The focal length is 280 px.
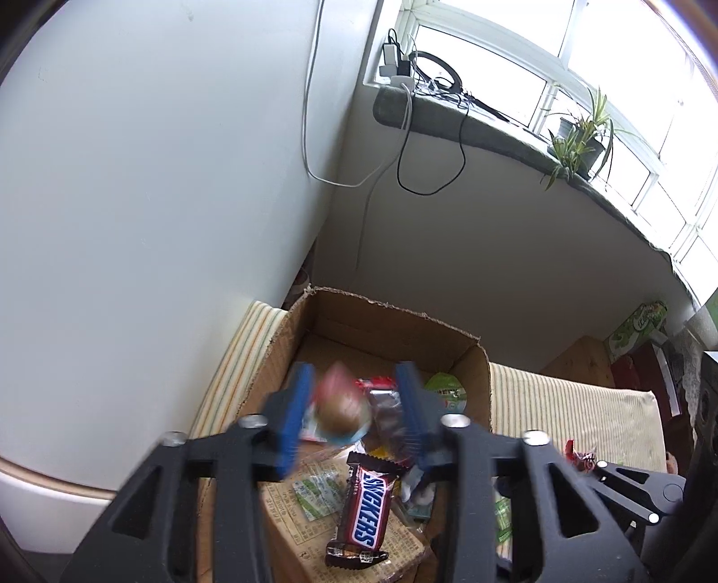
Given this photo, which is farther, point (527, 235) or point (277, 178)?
point (527, 235)

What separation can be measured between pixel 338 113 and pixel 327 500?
0.491 metres

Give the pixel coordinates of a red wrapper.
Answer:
[579, 460]

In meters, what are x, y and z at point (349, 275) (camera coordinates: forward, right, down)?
(0.746, -0.010, -0.064)

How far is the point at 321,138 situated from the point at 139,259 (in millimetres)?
319

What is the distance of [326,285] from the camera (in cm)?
79.8

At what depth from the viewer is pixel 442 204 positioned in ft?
1.795

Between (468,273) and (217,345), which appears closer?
(217,345)

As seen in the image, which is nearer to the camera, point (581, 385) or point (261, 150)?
point (261, 150)

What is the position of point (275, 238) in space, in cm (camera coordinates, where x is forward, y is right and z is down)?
(31.3, -9.2, -7.2)

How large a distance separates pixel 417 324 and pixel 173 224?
0.652ft

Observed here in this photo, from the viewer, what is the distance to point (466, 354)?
0.774 feet

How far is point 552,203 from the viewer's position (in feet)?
1.533

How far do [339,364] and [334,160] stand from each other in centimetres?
39.0

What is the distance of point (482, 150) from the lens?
44.4 cm

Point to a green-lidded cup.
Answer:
(444, 390)

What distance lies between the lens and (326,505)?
0.142 metres

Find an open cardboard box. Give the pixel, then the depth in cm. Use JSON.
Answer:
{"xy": [395, 314], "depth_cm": 23.2}

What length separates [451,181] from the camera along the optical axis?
1.663 ft

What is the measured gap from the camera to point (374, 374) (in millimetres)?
251
